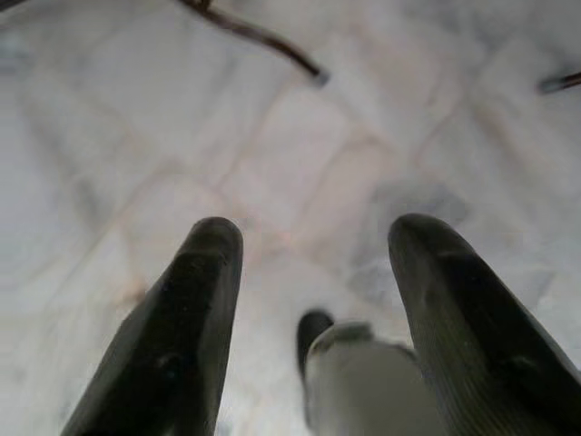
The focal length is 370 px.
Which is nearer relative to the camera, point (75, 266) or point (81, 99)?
point (75, 266)

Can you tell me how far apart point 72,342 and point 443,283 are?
66.6 centimetres

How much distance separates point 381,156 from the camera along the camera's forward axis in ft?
2.20

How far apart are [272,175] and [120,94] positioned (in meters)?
0.37

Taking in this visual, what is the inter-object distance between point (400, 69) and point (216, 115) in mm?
391

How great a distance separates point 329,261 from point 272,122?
10.44 inches

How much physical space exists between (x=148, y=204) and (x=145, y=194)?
0.02 meters

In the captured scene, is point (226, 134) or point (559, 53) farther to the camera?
point (559, 53)

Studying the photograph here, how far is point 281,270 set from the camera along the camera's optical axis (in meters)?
0.62

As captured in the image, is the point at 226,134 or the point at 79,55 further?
the point at 79,55

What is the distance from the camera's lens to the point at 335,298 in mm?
622

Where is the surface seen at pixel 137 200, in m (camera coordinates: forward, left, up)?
(0.632, 0.264, 0.028)

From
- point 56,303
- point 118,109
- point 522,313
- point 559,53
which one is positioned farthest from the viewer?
point 559,53

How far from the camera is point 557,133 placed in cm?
79.4

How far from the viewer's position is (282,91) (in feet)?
2.23

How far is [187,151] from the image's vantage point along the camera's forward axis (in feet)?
2.15

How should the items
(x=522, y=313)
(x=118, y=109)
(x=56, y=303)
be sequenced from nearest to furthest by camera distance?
(x=522, y=313) → (x=56, y=303) → (x=118, y=109)

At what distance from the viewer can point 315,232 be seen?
2.090 ft

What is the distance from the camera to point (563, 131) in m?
0.80

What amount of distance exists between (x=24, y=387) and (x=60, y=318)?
0.369 ft

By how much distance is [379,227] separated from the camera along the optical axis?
0.64 m

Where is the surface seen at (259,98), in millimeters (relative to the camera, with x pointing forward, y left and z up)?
(674, 61, 215)

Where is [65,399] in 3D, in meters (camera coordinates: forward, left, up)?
(0.574, 0.352, -0.283)
